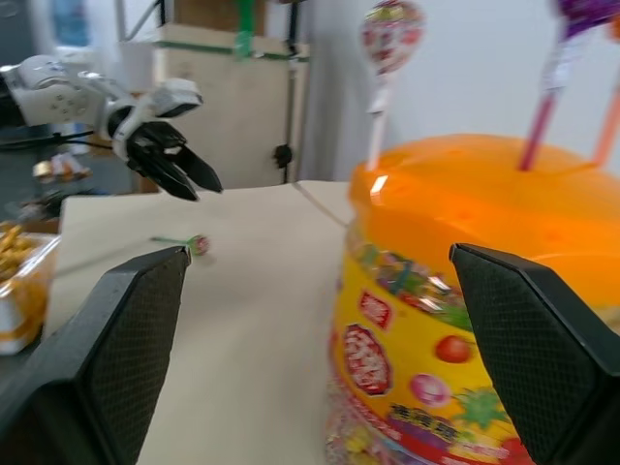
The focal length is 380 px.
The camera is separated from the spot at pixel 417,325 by 6.7 in.
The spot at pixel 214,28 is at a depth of 37.4 in.
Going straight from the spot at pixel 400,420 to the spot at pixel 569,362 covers 5.9 in.
